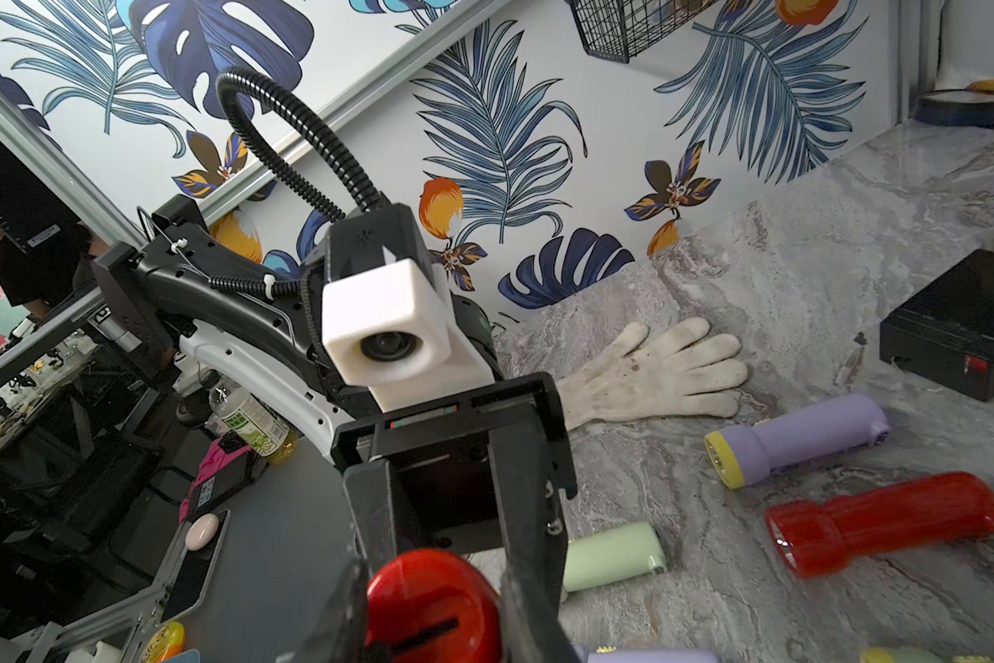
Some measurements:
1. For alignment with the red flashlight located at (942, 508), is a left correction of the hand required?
no
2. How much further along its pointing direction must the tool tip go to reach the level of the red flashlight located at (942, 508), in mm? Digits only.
148
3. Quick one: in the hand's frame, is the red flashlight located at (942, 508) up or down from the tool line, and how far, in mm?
down: 132
